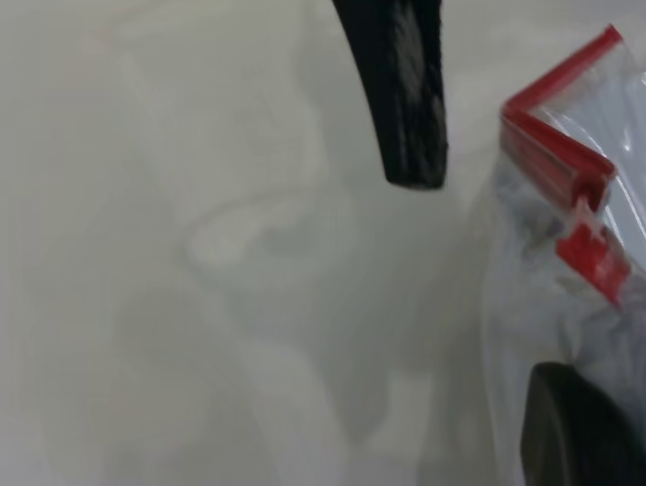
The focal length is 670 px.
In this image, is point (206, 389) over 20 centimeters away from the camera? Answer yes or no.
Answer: Yes
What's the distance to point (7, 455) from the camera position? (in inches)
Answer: 9.9
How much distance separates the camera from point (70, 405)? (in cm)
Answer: 26.5
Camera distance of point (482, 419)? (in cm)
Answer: 25.7
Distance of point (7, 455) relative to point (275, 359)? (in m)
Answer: 0.105
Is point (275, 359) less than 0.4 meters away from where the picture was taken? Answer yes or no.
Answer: Yes
